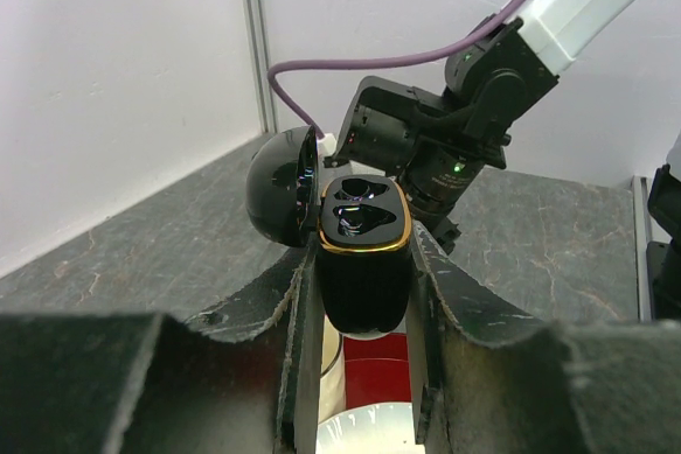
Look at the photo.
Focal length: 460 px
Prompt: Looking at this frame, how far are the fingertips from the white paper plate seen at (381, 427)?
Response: Roughly 23.7 cm.

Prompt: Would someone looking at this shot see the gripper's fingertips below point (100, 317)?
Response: No.

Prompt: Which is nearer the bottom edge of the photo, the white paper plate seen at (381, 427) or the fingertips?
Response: The white paper plate seen at (381, 427).

